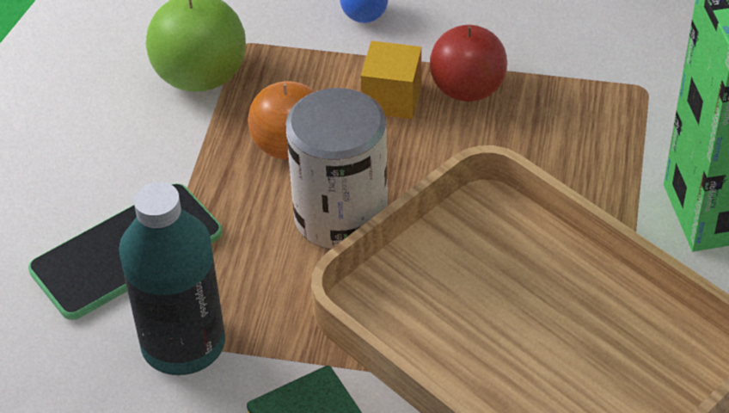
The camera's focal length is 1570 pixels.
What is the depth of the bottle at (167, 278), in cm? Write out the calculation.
Real span ≈ 6.2 cm
Edge pixels: (127, 287), (215, 269)
Apparent span = √((215 − 127)² + (287 − 269)²) = 90 px
Depth = focal length × real span ÷ apparent span = 1570 × 6.2 ÷ 90 = 108.2 cm
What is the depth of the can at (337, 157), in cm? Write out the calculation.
Real span ≈ 11.8 cm
Edge pixels: (334, 88), (341, 241)
Apparent span = √((341 − 334)² + (241 − 88)²) = 153 px
Depth = focal length × real span ÷ apparent span = 1570 × 11.8 ÷ 153 = 121.1 cm
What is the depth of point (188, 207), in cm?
124.1
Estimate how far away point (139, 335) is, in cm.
113.2
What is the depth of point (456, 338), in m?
1.155
